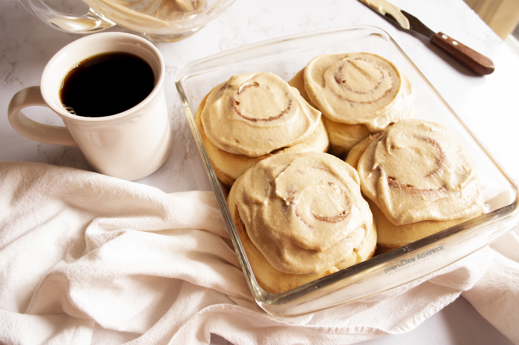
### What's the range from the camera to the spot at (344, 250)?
30.4 centimeters

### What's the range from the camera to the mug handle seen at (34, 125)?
33.2 centimeters

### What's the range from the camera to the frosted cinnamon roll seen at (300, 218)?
30.8 centimeters

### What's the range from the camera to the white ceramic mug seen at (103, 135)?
31.0 centimeters

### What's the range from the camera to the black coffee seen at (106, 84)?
33.3 centimeters

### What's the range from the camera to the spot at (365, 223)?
31.5 centimeters

